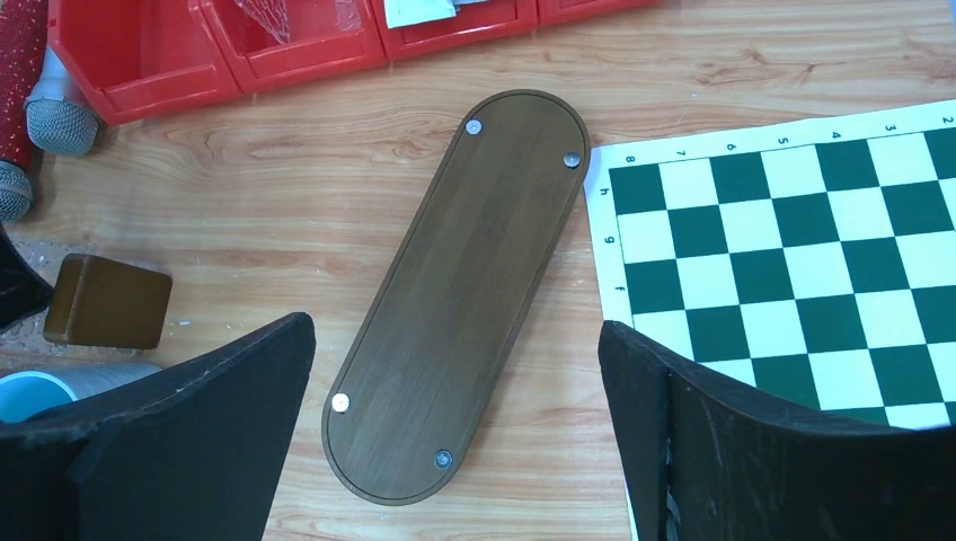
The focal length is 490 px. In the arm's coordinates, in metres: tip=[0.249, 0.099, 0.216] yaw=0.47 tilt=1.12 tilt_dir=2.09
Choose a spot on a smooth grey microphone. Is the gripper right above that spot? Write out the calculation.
Smooth grey microphone: at (61, 118)
Spot straight below the gripper: (495, 357)
Error right in the image ≈ -0.348 m
Error up in the image ≈ 0.191 m
Image right, in the arm's axes = (cos(yaw), sin(yaw)) = (cos(0.47), sin(0.47)) = (0.892, 0.453)
Image up, in the arm's axes = (-sin(yaw), cos(yaw)) = (-0.453, 0.892)
Move = error right × image right + error up × image up = -0.348 × (0.892, 0.453) + 0.191 × (-0.453, 0.892) = (-0.397, 0.013) m
New position = tip + move = (0.249, 0.099) + (-0.397, 0.013) = (-0.148, 0.112) m
Distance to move = √((-0.397)² + 0.013²) = 0.397 m
Lined up (within 0.02 m)? 0.397 ≥ 0.02, so no
